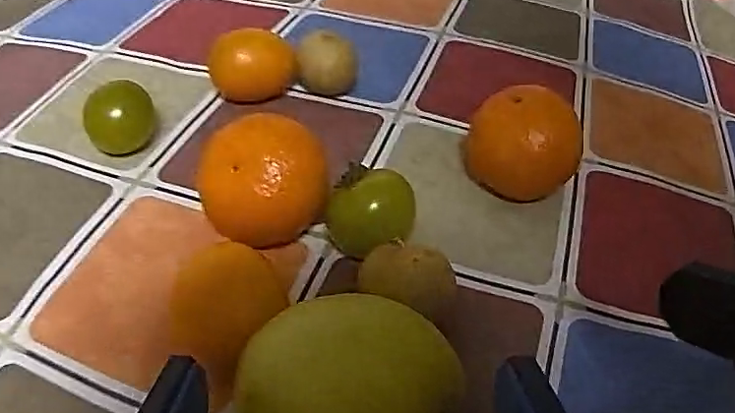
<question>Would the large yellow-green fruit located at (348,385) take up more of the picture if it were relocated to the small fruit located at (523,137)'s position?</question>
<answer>no</answer>
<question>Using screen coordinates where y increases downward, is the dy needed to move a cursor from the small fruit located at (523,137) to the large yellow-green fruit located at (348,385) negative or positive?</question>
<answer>positive</answer>
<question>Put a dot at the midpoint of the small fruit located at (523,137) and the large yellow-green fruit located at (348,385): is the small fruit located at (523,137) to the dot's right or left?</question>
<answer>right</answer>
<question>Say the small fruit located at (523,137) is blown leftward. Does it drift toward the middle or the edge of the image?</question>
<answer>the middle</answer>
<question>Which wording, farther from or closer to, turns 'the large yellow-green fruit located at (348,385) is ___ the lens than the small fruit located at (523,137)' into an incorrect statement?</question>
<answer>farther from</answer>
